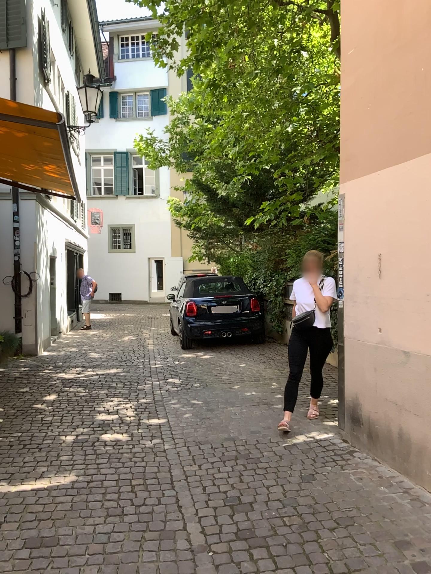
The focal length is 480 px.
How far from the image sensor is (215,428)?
4.43 meters

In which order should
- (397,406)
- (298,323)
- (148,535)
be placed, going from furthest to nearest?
1. (298,323)
2. (397,406)
3. (148,535)

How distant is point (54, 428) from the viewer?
4457 millimetres

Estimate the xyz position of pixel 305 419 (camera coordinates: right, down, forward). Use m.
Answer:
(0.84, 1.27, 4.53)

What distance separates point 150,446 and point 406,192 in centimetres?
280

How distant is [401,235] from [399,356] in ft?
2.75

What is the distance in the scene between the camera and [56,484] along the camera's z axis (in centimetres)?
328

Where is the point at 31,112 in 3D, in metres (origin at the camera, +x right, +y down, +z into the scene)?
(-1.49, -1.39, 3.85)

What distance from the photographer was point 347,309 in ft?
13.0

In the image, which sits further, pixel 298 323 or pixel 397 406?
pixel 298 323

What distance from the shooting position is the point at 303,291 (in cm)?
450

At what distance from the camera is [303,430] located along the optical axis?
427 centimetres

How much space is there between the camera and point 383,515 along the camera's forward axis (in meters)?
2.79

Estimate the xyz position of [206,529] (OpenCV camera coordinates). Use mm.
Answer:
(-56, 1387, 2725)

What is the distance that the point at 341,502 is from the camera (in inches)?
117

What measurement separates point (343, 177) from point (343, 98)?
65cm

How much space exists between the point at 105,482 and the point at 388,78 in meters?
3.46

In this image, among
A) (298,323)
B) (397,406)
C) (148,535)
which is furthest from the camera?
(298,323)

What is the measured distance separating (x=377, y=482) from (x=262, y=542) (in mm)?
1049

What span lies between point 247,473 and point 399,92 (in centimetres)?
287

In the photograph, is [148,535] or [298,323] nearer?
[148,535]

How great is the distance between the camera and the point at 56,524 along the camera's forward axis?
276cm
